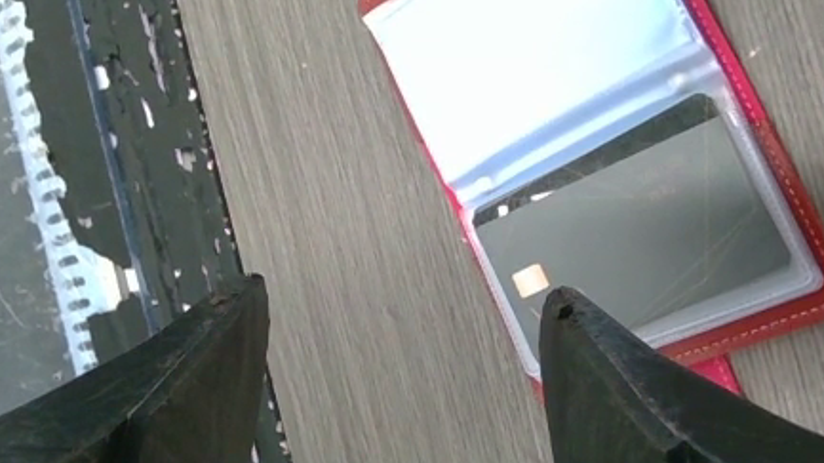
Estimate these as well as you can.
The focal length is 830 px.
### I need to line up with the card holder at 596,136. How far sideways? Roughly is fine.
Right by 2 inches.

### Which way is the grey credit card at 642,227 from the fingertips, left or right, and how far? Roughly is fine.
Right by 3 inches.

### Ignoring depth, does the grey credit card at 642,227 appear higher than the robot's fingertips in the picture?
Yes.

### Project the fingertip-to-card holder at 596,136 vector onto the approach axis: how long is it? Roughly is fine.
4 inches.

